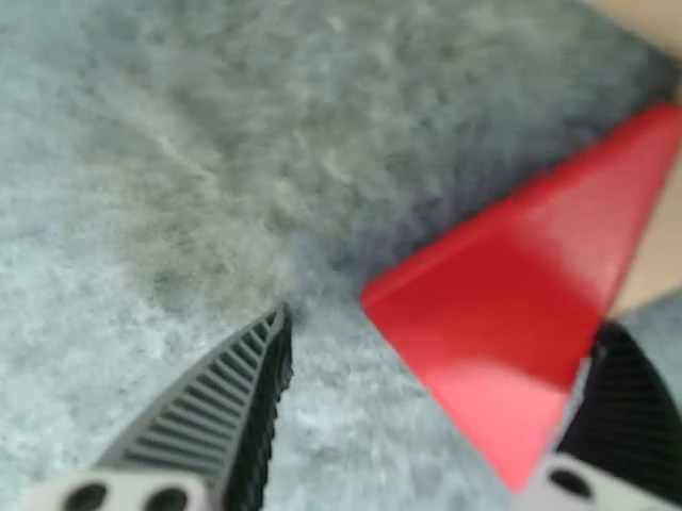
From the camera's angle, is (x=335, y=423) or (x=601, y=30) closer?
(x=601, y=30)

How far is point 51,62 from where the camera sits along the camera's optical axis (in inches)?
4.18

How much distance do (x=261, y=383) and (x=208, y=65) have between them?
6.8 centimetres

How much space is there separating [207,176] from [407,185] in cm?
4.5

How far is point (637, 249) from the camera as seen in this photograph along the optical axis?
97 mm

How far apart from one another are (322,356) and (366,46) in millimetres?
73

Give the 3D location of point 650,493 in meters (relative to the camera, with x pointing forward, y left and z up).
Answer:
(0.071, -0.046, -0.035)

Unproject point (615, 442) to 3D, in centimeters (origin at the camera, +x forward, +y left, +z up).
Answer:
(8.1, -4.6, -3.1)

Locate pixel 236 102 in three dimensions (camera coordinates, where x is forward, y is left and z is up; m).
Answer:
(0.103, 0.022, 0.034)

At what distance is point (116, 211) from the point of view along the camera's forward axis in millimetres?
116

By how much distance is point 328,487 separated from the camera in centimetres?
13.8

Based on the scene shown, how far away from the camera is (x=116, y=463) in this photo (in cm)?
7.7

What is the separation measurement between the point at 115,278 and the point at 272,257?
4.2 centimetres

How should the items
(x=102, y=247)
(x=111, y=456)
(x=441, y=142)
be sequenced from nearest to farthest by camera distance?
(x=111, y=456)
(x=441, y=142)
(x=102, y=247)

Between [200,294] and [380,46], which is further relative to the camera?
[200,294]

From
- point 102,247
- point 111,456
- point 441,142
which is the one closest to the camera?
point 111,456

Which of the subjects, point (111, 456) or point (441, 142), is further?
point (441, 142)

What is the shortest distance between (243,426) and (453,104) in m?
0.074

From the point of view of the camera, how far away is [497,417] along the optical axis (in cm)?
11.6

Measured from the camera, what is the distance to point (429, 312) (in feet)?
0.352

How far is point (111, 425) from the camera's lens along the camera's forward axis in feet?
0.459

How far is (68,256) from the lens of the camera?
0.401 feet

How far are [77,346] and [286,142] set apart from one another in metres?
0.082
